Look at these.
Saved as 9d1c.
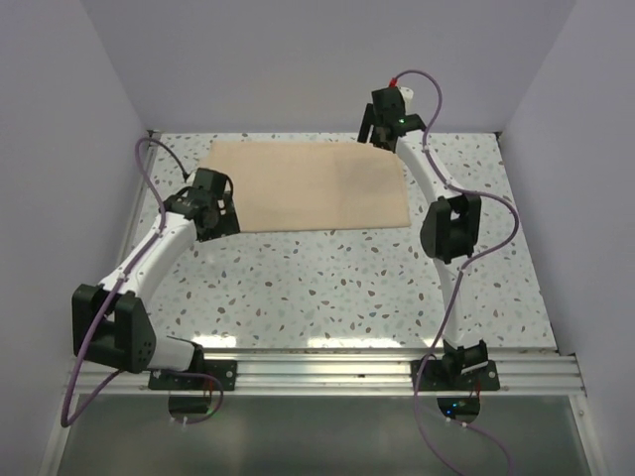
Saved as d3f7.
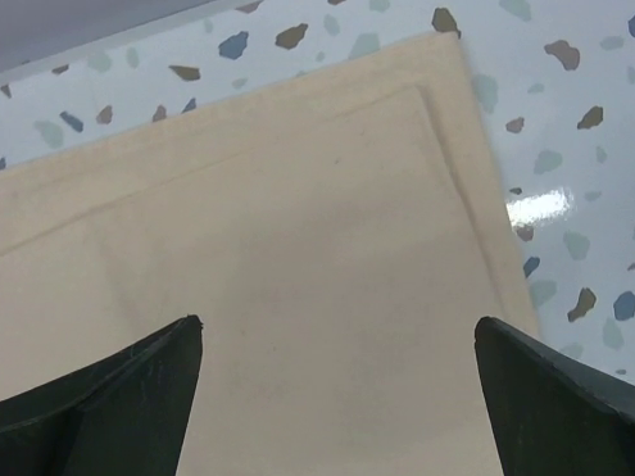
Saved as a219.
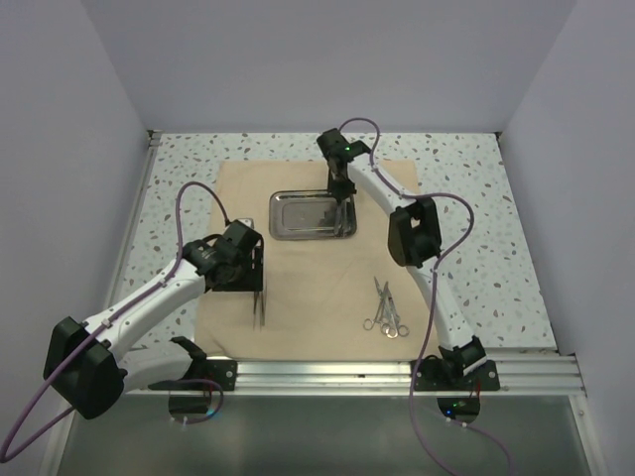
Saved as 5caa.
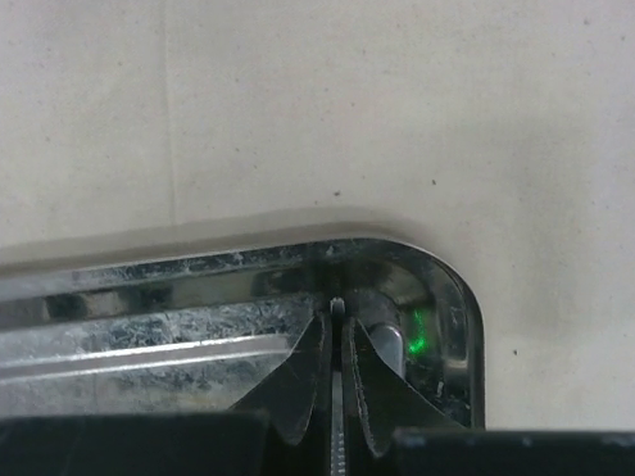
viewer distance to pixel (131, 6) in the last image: 5 inches
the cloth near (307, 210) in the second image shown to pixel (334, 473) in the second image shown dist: 6 inches
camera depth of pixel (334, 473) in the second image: 11 inches
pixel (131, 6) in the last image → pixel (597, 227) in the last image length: 5 inches
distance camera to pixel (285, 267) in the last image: 6 inches
